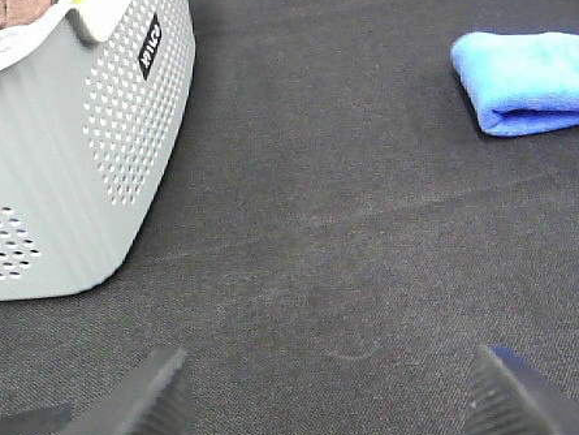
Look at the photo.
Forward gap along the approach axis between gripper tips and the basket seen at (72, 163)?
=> about 0.275 m
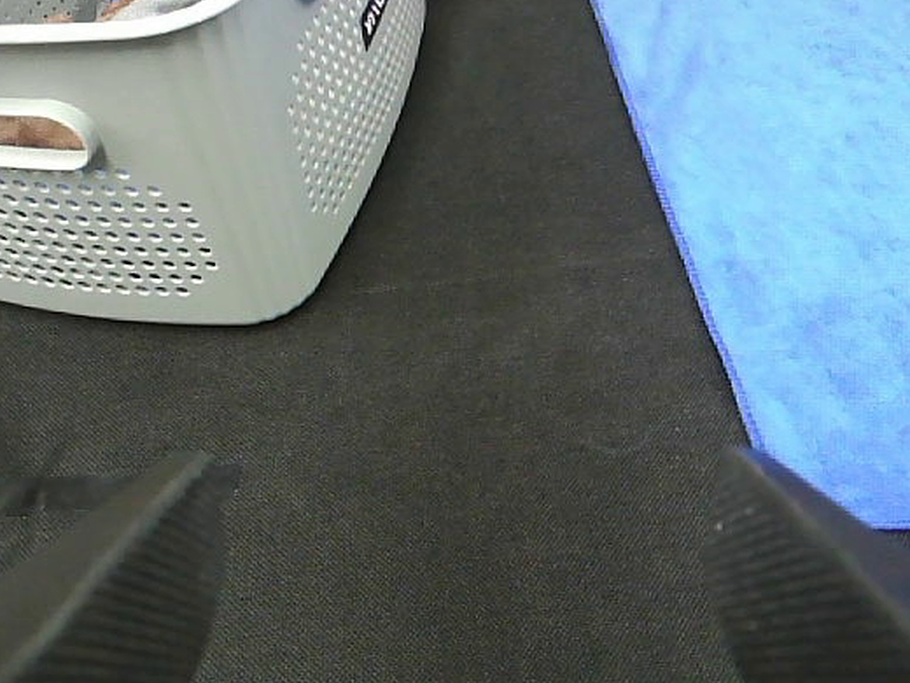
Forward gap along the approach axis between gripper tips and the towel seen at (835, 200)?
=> about 0.380 m
